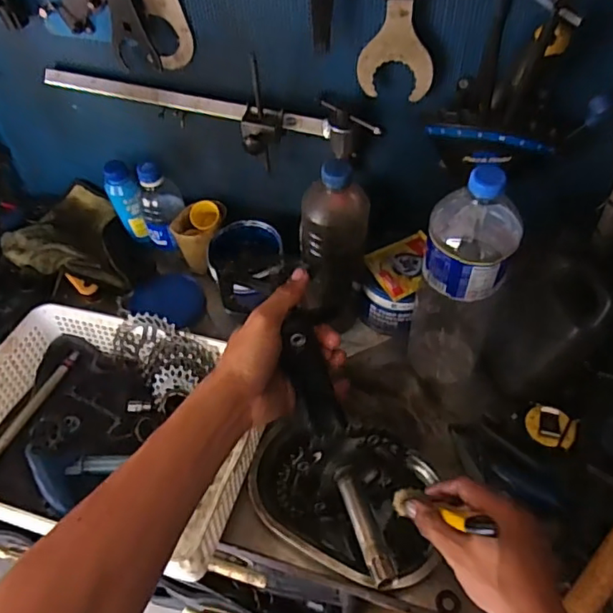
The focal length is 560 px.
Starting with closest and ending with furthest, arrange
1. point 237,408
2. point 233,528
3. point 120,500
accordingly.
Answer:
point 120,500
point 237,408
point 233,528

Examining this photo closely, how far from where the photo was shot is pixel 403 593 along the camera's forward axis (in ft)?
1.849

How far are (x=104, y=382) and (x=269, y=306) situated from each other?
0.332m

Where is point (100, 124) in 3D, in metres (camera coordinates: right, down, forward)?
(-0.279, -0.246, 0.752)

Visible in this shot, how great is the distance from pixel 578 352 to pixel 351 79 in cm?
37.6

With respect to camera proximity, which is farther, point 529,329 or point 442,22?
point 529,329

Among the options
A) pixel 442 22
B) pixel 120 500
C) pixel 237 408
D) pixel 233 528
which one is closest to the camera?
pixel 120 500

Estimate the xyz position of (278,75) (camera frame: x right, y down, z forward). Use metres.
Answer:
(-0.031, -0.255, 0.614)

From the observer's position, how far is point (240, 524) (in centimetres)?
58.9

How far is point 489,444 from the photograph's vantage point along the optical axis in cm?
63.5

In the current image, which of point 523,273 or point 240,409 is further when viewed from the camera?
point 523,273

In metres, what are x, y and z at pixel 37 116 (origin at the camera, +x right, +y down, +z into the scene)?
(-0.378, -0.267, 0.781)

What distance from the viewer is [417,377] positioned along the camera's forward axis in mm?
712

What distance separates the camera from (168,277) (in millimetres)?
818

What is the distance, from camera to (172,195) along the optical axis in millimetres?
784

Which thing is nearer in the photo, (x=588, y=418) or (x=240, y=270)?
(x=588, y=418)

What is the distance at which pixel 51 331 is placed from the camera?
2.373 feet

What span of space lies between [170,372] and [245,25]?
0.402 metres

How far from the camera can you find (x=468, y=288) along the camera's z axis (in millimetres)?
545

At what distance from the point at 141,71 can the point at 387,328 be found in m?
0.442

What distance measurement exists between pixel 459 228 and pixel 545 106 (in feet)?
0.486

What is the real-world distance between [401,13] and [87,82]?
15.38 inches

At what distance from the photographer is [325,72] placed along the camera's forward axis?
0.595 metres
